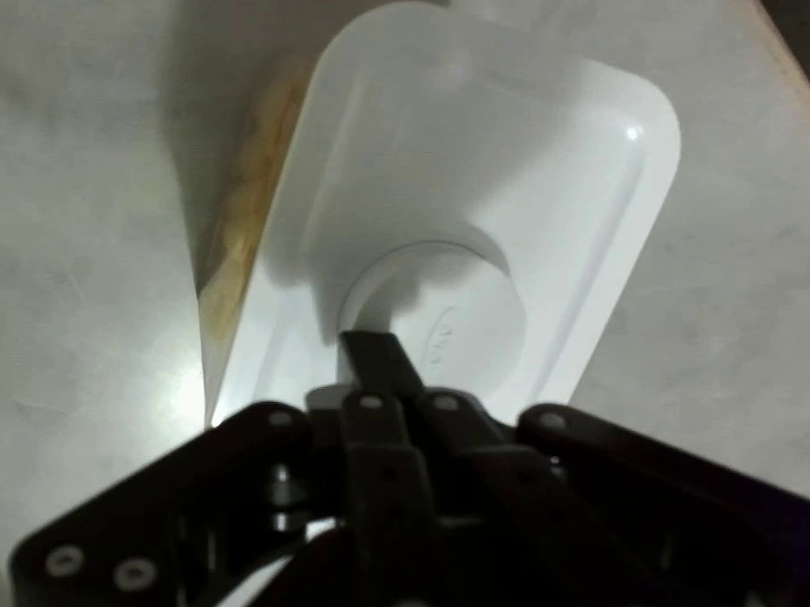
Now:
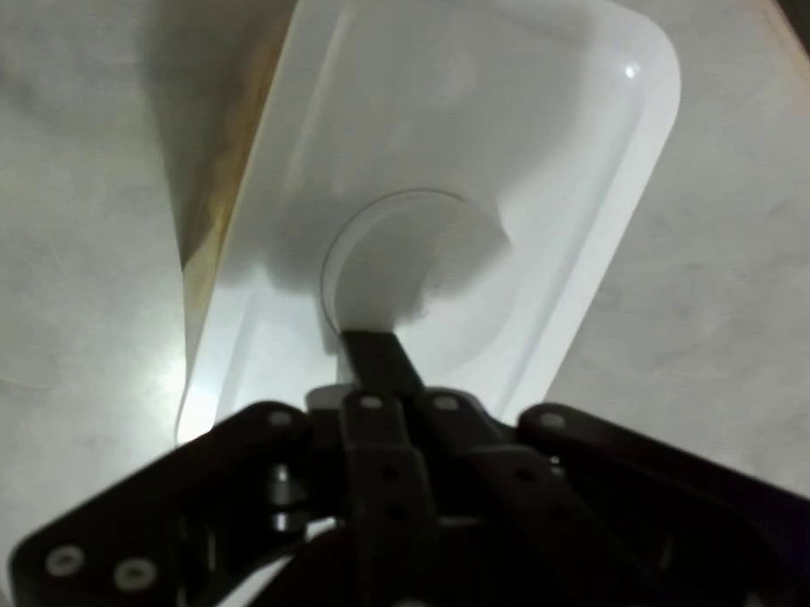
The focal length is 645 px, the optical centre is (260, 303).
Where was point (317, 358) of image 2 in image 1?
hidden
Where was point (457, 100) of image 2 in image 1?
[467, 156]
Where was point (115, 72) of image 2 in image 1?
[133, 108]
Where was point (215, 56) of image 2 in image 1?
[230, 92]
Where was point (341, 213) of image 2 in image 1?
[356, 261]
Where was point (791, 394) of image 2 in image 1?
[798, 414]
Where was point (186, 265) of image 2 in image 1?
[201, 293]
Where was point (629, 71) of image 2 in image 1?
[631, 133]
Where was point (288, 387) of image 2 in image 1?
hidden
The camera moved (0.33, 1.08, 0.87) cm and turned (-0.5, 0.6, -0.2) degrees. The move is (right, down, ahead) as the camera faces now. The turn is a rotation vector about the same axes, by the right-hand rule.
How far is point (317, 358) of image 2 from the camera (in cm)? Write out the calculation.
Match in image 1: hidden, so can't triangulate
Depth by eye ≈ 18.5 cm
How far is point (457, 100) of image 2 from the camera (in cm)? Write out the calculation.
Match in image 1: (467, 156)
Lens distortion: small
Without the rotation = (467, 156) rotated by (0.5, -0.6, 0.2) degrees = (461, 151)
Shift in y = 151 − 100 = 51 px
Pixels from centre = 151 − 303 = -152 px
Depth = (focal length × move down − pixels from centre × move ahead) ÷ shift = (645 × 1.08 − (-152) × 0.87) ÷ 51 = (696.6 − (-132.24)) ÷ 51 = 828.84 ÷ 51 = 16.3 cm
